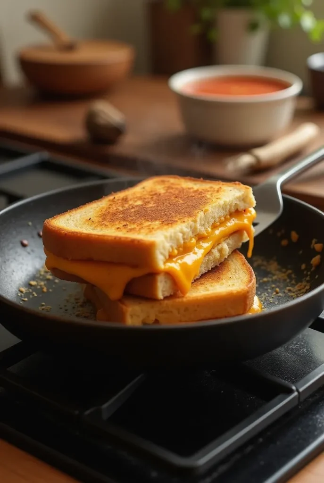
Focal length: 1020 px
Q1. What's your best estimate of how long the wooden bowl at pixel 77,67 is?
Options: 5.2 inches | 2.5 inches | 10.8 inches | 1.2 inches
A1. 5.2 inches

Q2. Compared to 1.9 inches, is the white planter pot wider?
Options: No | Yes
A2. Yes

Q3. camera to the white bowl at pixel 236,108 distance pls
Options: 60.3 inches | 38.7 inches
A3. 38.7 inches

